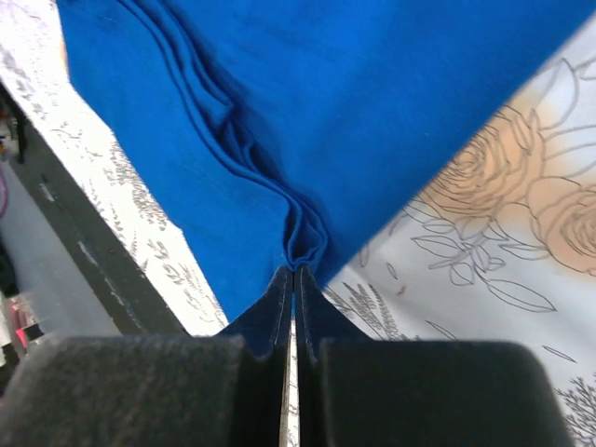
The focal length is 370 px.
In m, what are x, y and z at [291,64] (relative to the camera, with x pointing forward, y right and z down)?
(0.141, -0.003, -0.063)

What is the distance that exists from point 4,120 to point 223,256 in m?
0.39

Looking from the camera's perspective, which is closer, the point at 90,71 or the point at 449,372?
the point at 449,372

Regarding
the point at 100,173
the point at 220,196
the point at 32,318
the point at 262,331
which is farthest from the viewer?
the point at 32,318

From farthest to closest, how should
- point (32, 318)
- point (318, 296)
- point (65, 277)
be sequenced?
1. point (32, 318)
2. point (65, 277)
3. point (318, 296)

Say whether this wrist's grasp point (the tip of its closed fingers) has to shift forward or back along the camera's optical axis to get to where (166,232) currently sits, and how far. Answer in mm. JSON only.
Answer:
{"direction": "forward", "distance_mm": 110}

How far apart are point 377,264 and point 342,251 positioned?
1.6 cm

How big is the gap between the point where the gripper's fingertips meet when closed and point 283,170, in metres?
0.04

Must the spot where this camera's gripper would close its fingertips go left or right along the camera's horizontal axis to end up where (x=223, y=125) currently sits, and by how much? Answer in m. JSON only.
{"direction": "left", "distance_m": 0.031}

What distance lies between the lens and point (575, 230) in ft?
0.34

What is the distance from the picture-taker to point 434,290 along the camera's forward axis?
14.0cm

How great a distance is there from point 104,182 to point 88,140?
36mm

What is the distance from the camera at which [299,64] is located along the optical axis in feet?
0.46

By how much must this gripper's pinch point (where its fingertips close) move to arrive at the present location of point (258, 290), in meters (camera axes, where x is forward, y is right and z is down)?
(0.023, -0.017, 0.010)

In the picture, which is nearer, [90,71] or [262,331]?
[262,331]

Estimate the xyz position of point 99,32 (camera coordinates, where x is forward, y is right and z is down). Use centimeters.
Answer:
(19.0, -10.5, -10.3)

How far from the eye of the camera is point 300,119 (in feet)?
0.48

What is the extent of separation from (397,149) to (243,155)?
6.6 cm

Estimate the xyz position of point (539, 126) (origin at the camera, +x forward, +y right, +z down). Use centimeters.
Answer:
(10.3, 6.9, -2.9)

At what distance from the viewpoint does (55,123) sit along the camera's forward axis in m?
0.33

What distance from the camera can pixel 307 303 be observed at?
0.10m

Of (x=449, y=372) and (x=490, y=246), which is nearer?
(x=449, y=372)

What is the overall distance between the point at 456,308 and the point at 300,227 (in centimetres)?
6.8

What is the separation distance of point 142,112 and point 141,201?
0.10m

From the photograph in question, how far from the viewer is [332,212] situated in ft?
0.49

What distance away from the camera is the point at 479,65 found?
0.339 feet

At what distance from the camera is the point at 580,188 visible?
101 millimetres
